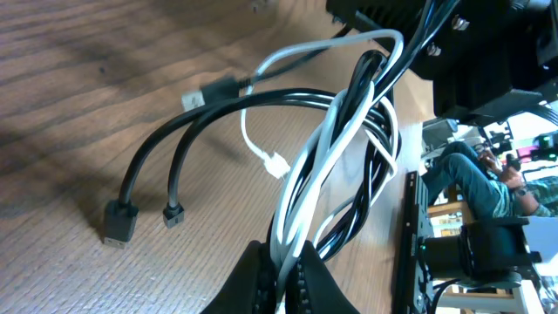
the small black plug near (x=120, y=214), width
(Unit: centimetres) Answer: 1.6 cm
Looking at this photo, what's the depth of the small black plug near (x=120, y=214)? (Unit: centimetres) Answer: 16.1 cm
